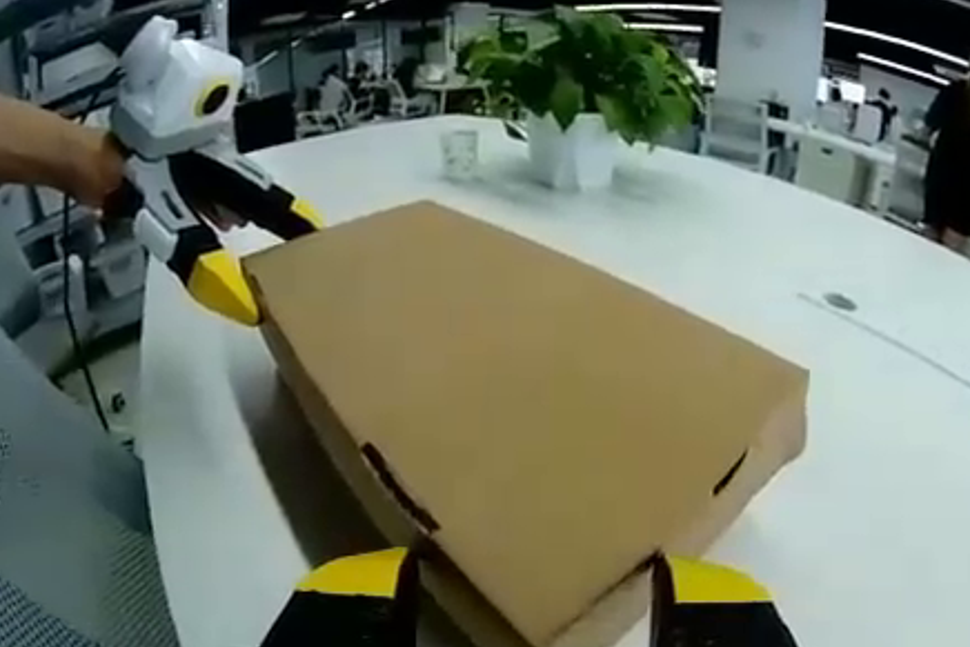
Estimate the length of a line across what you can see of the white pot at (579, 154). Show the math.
Physical size ≈ 14.9 cm
Edges: (528, 155), (620, 151)
Size in pixels = √((620 − 528)² + (155 − 151)²) = 92 px
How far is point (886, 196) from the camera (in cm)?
226.0
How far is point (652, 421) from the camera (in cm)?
13.8
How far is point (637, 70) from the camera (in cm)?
57.2
